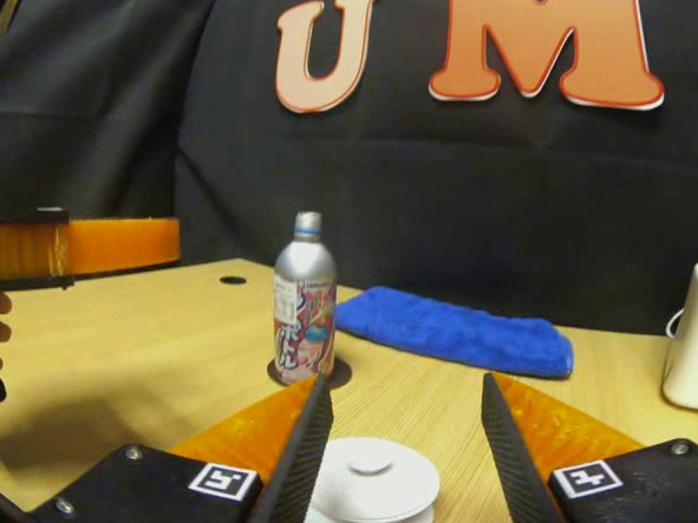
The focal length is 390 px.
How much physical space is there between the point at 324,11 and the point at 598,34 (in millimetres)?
587

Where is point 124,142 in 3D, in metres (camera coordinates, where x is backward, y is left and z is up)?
(-0.844, 0.619, 0.332)

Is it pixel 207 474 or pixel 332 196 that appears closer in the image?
pixel 207 474

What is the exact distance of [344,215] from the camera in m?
0.701

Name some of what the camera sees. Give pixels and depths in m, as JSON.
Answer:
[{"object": "desk", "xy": [138, 360], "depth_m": 0.387}, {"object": "white teacup lid", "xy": [371, 491], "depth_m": 0.177}]

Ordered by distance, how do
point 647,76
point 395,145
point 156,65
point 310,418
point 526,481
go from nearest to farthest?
point 526,481 < point 310,418 < point 647,76 < point 395,145 < point 156,65

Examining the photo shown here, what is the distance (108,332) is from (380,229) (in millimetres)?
485

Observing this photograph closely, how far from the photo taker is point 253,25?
2.705 ft

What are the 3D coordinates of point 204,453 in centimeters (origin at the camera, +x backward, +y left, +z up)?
(-9.6, 4.5, -6.7)

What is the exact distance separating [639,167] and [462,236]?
29.7cm

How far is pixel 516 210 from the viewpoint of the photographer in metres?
0.511

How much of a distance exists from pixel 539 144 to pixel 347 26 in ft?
1.575

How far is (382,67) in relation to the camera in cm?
59.5

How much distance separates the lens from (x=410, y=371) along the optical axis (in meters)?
0.423

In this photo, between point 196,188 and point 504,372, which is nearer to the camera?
point 504,372

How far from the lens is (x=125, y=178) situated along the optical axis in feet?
2.854

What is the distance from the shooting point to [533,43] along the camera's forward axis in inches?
16.35

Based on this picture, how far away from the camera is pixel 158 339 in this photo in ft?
1.473
